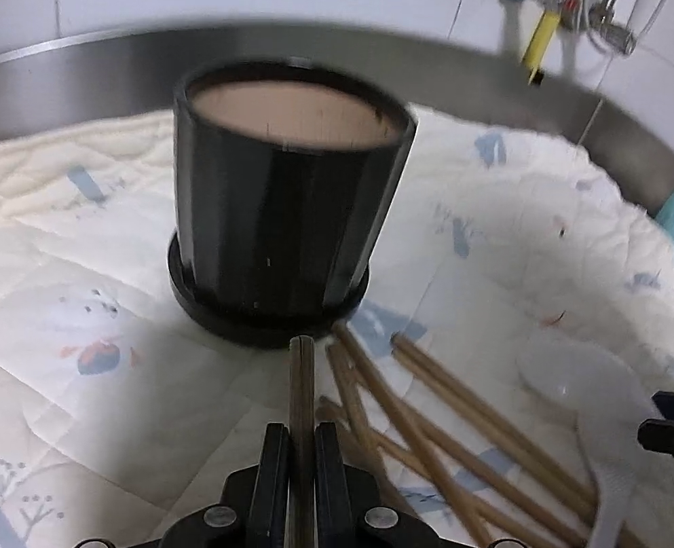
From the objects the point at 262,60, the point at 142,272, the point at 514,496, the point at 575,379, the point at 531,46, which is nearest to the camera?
the point at 514,496

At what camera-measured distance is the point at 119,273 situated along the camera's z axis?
0.699 ft

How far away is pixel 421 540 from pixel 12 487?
0.167 m

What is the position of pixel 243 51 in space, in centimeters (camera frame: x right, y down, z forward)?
(-6.1, -15.6, 25.6)

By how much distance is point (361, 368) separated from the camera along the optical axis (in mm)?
203

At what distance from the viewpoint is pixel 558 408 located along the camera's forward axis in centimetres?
21.8

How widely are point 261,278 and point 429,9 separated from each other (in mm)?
305

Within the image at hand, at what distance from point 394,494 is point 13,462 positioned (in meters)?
0.172

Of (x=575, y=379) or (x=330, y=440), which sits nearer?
(x=330, y=440)

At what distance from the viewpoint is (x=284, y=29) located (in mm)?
259

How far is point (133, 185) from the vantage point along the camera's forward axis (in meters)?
0.266

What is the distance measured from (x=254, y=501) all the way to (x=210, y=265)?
0.394ft

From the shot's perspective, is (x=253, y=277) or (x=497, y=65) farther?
(x=497, y=65)

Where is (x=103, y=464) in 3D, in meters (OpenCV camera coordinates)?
(-0.097, 0.077, 0.142)

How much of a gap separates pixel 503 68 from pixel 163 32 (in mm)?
326

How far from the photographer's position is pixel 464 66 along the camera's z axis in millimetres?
353

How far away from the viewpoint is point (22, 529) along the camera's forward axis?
10.9cm

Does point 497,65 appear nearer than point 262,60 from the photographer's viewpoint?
No

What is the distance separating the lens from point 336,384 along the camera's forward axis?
198 millimetres

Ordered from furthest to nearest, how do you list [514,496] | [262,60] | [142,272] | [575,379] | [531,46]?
[531,46] > [575,379] > [142,272] > [262,60] > [514,496]

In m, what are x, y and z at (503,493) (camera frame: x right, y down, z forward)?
(0.084, 0.103, 0.171)

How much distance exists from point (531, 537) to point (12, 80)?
15.14 inches

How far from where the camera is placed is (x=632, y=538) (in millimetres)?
158
